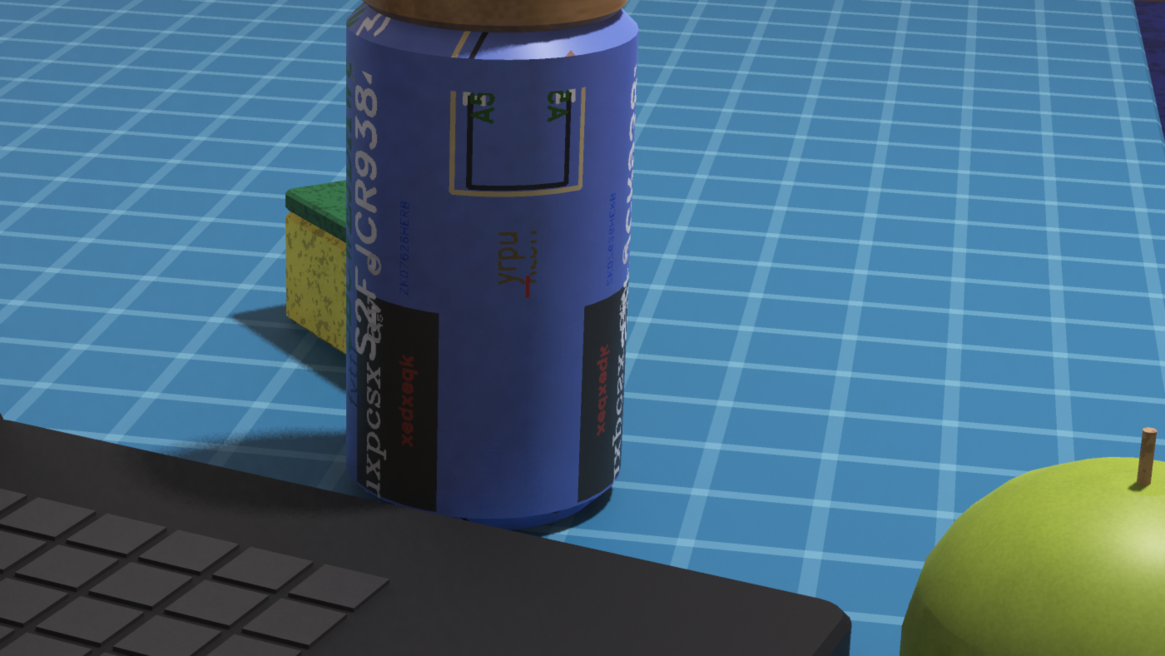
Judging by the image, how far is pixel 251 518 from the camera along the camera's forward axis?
0.578 metres

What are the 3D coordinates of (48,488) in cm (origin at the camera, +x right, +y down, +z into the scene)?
(-12.5, 3.8, 59.0)

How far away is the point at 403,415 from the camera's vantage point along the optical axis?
593 millimetres

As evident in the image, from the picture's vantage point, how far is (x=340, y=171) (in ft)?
2.890

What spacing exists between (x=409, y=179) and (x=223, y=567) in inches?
3.82

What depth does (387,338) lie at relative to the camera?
1.934 feet

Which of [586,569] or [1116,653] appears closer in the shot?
[1116,653]

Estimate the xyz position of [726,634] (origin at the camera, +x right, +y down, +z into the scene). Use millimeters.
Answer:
(30, 65, 531)

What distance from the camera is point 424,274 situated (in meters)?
0.578

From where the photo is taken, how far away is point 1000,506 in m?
0.458

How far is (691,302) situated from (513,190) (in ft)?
0.661

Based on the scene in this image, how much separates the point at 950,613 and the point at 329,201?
311 mm

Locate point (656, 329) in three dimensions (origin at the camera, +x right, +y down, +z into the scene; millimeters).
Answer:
(22, 0, 740)

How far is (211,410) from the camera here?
67.0cm

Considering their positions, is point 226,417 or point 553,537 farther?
point 226,417

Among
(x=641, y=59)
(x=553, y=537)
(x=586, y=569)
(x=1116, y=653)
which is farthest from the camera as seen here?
(x=641, y=59)

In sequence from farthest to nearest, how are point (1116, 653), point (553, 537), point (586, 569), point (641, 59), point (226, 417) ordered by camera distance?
point (641, 59) → point (226, 417) → point (553, 537) → point (586, 569) → point (1116, 653)

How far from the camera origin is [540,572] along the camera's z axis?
556 millimetres

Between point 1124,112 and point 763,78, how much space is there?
0.473 ft

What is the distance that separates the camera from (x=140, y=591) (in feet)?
1.768

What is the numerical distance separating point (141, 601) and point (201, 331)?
200 mm

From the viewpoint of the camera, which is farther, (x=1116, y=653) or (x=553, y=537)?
(x=553, y=537)

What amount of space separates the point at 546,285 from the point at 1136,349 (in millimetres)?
233
